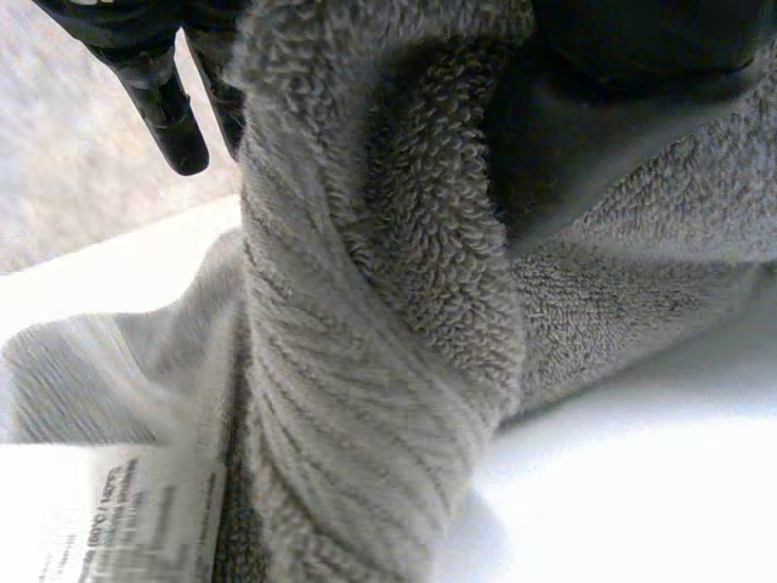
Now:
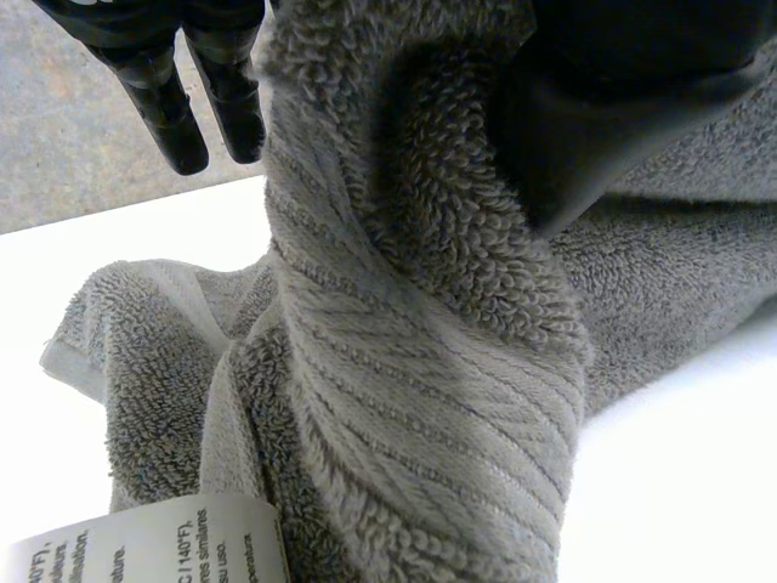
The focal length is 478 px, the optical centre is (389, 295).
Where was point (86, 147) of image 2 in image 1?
[9, 206]
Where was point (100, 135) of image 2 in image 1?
[22, 192]
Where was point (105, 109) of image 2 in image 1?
[23, 166]
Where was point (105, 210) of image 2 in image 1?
[38, 266]
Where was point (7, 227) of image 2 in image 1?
out of view
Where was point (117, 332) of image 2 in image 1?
[20, 394]
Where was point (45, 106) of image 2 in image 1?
out of view
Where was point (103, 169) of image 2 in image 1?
[30, 225]
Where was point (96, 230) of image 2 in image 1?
[29, 288]
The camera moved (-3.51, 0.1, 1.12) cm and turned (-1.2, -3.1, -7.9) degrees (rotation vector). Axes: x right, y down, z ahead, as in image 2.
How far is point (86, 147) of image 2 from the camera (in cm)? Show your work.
Same point in image 1: (9, 206)
Lens distortion: small
Corrected for the turn = (9, 206) rotated by (1.2, 3.1, 7.9) degrees = (63, 151)
Parallax in x = 63 - 86 = -23 px
Pixels from centre = 63 - 389 = -326 px
Depth = (focal length · move right - pixels from centre · move ahead) / parallax = (478 · (-3.51) - (-326) · 1.12) / (-23) = (-1677.78 - (-365.12)) / (-23) = -1312.66 / (-23) = 57.1 cm
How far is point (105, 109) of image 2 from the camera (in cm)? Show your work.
Same point in image 1: (23, 166)
Lens distortion: small
Corrected for the turn = (23, 166) rotated by (1.2, 3.1, 7.9) degrees = (81, 114)
Parallax in x = 81 - 105 = -24 px
Pixels from centre = 81 - 389 = -308 px
Depth = (focal length · move right - pixels from centre · move ahead) / parallax = (478 · (-3.51) - (-308) · 1.12) / (-24) = (-1677.78 - (-344.96)) / (-24) = -1332.82 / (-24) = 55.5 cm
